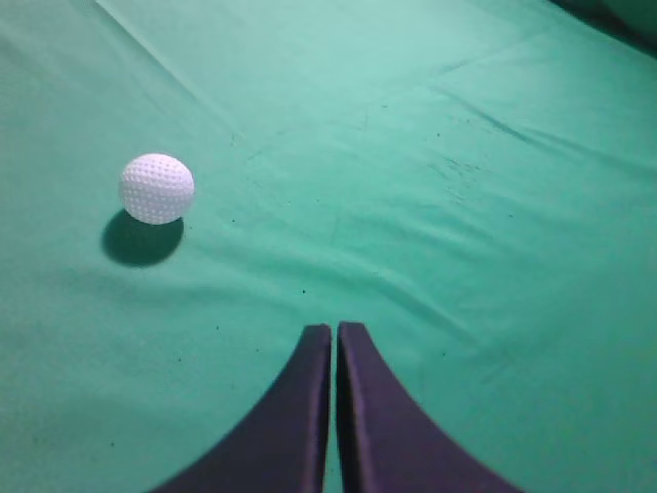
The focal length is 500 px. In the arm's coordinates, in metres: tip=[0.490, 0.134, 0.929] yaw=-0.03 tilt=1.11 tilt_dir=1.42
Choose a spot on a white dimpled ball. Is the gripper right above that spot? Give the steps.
White dimpled ball: at (156, 182)
Going straight down, the gripper lands: below the picture
Offset right in the picture ≈ -0.076 m
Offset up in the picture ≈ 0.143 m
Picture right, in the arm's axes = (cos(yaw), sin(yaw)) = (cos(-0.03), sin(-0.03)) = (1.000, -0.030)
Picture up, in the arm's axes = (-sin(yaw), cos(yaw)) = (0.030, 1.000)
Move = offset right × picture right + offset up × picture up = -0.076 × (1.000, -0.030) + 0.143 × (0.030, 1.000) = (-0.072, 0.145) m
Goal = tip + move = (0.490, 0.134) + (-0.072, 0.145) = (0.418, 0.279) m
Length of the move = √((-0.072)² + 0.145²) = 0.162 m
Lined up (within 0.02 m)? 0.162 ≥ 0.02, so no
